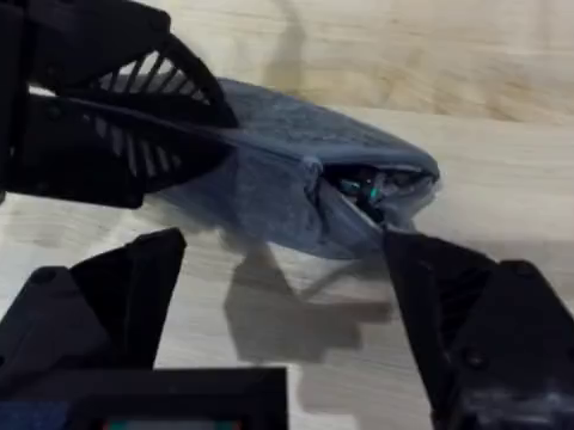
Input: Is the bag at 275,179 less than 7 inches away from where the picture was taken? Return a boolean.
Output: false
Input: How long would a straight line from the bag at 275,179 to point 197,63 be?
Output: 2.7 inches
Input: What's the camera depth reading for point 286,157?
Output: 8.7 inches
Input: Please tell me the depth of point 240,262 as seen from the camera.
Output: 12.0 inches
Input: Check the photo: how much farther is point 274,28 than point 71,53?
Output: 6.1 inches
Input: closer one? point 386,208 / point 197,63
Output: point 197,63
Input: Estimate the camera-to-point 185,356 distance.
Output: 11.9 inches
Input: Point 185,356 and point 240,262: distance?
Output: 3.0 inches
